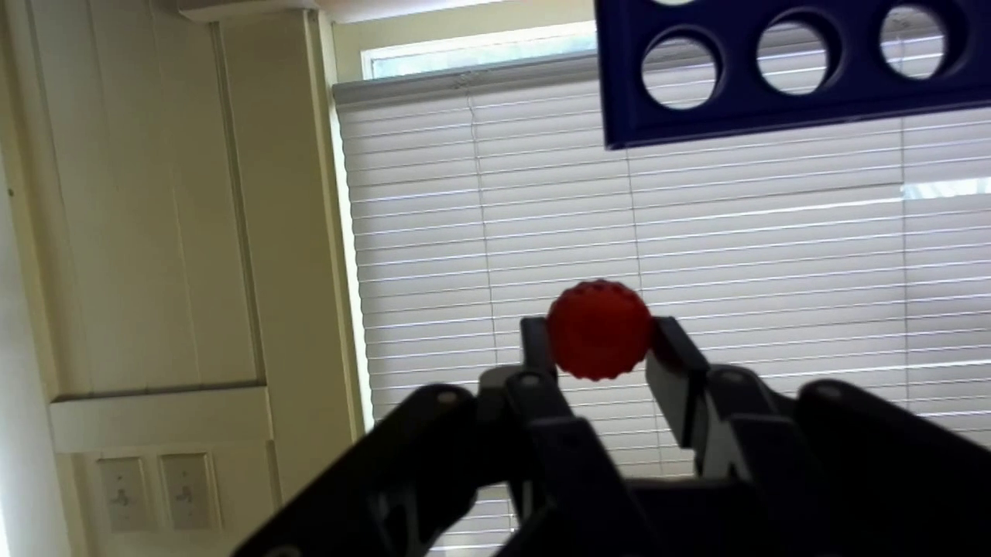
Input: Could you tell me the width of the red disc?
Output: 2.8 cm.
Input: What's the range from the camera to the red disc?
Output: 15.8 cm.
